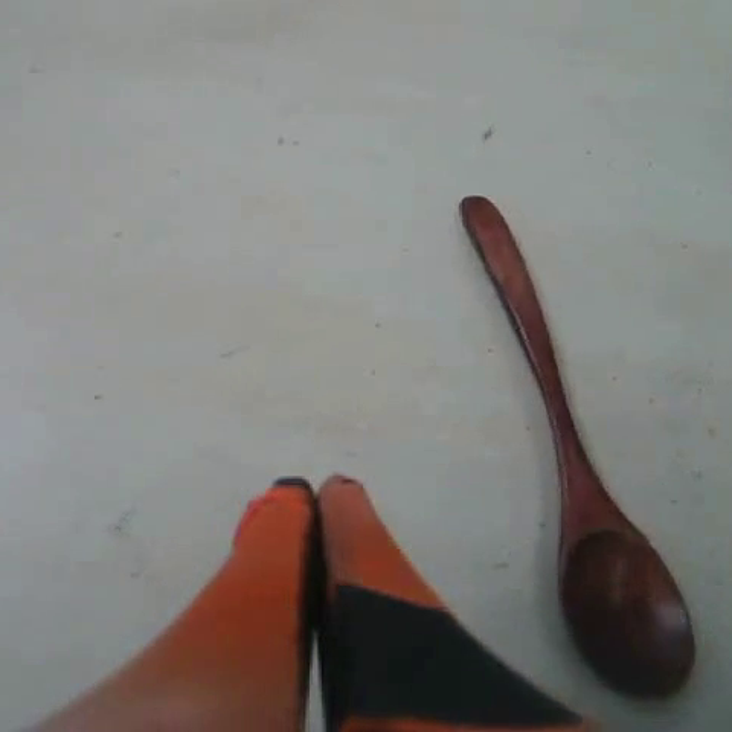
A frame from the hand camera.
I need the offset from my fingertips to the spoon along my own left/right, up/down and forward/back axes. Report lengths in centimetres. Just the number. Count left and down and forward as positive.
Answer:
-9.6, +9.2, +9.2
